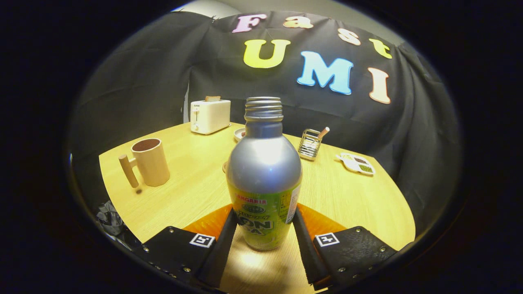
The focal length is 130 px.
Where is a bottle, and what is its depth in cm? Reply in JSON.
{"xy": [264, 179], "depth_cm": 8.3}
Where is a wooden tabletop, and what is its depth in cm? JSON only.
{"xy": [352, 203], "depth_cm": 25.2}
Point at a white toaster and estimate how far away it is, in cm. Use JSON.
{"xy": [209, 116], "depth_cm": 54.3}
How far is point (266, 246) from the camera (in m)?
0.123
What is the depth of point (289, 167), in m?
0.088
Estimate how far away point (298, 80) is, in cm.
65.8
